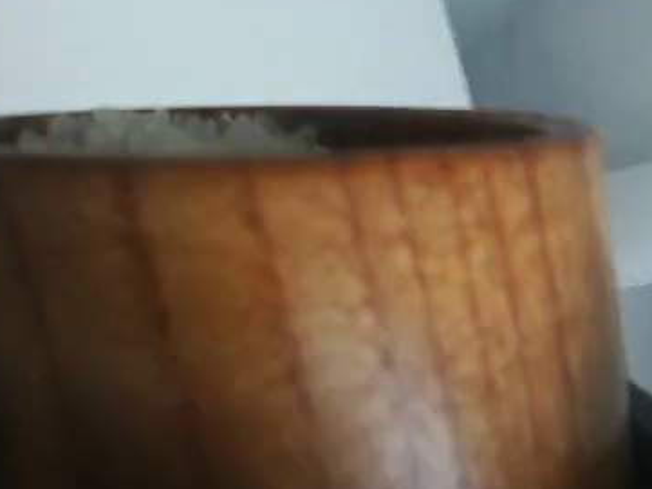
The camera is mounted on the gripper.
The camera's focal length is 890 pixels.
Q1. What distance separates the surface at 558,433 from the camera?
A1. 7.8 cm

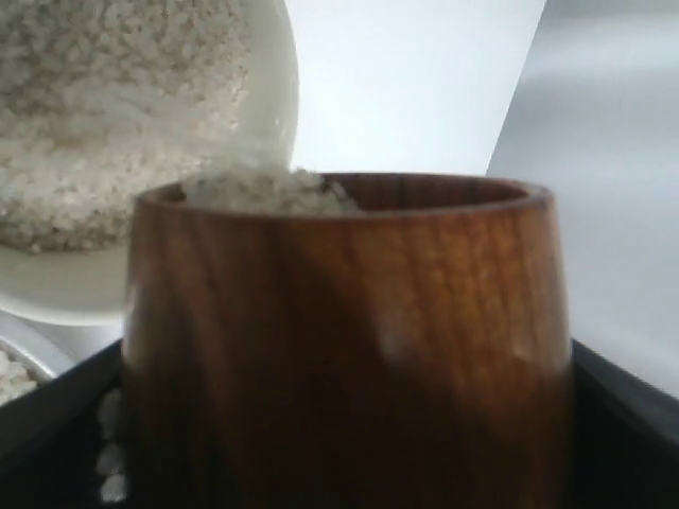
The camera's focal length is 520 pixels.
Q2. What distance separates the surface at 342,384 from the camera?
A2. 6.4 cm

